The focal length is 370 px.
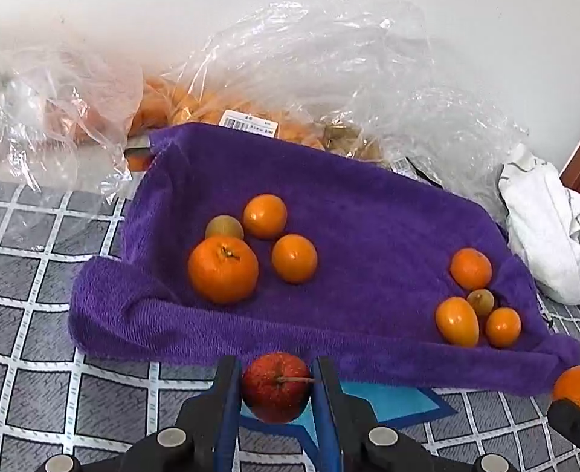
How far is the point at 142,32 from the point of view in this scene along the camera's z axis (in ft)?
1.196

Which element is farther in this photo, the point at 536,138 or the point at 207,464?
the point at 536,138

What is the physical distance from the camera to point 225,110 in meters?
0.367

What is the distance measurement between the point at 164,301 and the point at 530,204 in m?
0.447

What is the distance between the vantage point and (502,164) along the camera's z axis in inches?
18.39

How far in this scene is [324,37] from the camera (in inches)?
14.60

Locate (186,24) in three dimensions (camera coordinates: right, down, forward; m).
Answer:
(-0.116, -0.248, 0.369)

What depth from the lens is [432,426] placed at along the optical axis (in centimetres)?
20.8

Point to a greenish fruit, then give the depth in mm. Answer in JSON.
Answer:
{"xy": [481, 301], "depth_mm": 283}

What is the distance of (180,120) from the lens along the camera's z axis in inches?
14.01

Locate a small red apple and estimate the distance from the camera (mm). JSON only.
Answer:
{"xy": [277, 393], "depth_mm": 105}

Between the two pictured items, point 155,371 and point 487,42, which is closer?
point 155,371

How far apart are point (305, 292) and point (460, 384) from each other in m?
0.132

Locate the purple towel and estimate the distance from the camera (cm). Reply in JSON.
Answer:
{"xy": [341, 214], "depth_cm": 33.7}

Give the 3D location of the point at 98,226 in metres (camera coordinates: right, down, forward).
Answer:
(-0.135, -0.009, 0.238)

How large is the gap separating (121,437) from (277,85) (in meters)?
0.362

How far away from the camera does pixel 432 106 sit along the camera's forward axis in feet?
1.364

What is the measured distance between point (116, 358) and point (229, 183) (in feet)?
0.596

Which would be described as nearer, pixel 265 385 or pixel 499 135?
pixel 265 385

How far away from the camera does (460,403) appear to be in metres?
0.227
